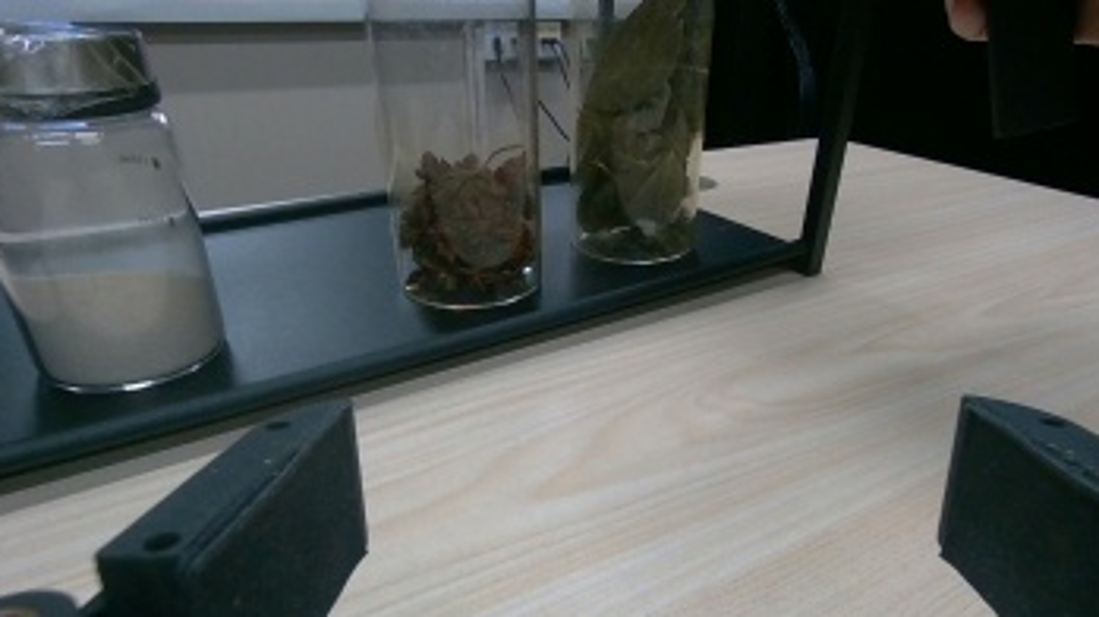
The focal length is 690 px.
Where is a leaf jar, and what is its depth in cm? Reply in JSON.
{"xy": [451, 48], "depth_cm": 23.9}
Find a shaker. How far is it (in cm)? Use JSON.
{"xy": [58, 133], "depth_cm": 18.7}
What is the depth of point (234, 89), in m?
1.358
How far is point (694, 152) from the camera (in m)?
0.328
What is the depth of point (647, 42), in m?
0.292
